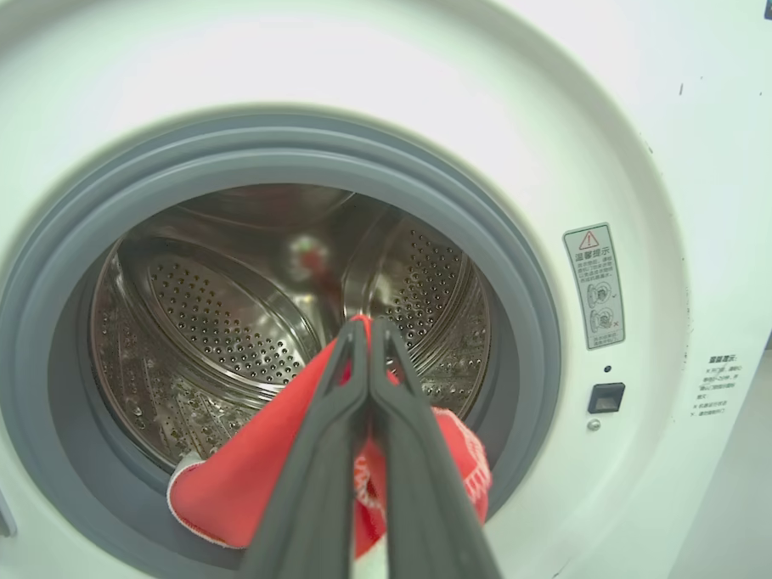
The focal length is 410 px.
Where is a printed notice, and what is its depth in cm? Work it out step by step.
Location: (588, 242)
Endpoints: (578, 291), (619, 282)
Apparent size = sqrt((619 - 578)^2 + (291 - 282)^2) = 42 px
True size: about 2.6 cm
Depth = focal length * true size / apparent size = 410 * 2.6 / 42 = 25.4 cm
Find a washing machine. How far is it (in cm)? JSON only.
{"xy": [173, 164], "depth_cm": 19.5}
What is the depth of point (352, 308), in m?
0.615
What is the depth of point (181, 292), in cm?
61.0
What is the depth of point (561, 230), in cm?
23.1
